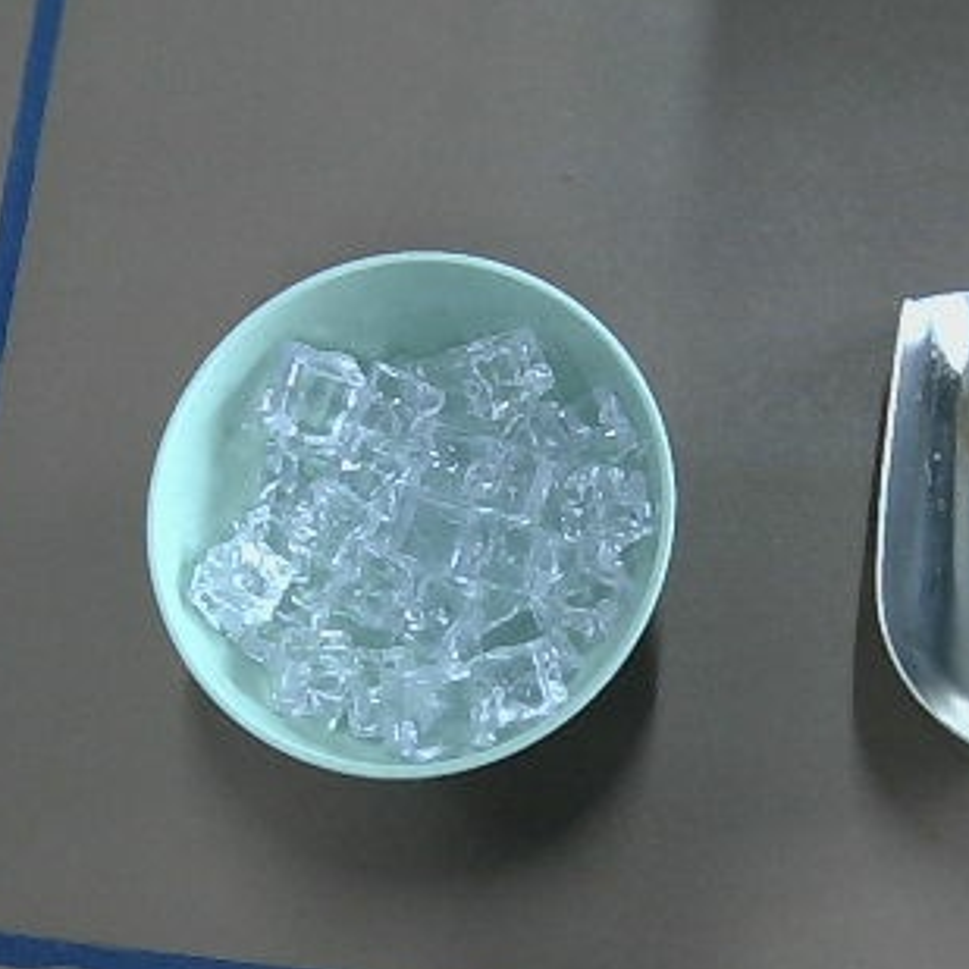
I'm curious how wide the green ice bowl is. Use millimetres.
Close to 135 mm.
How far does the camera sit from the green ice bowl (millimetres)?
Its depth is about 383 mm.
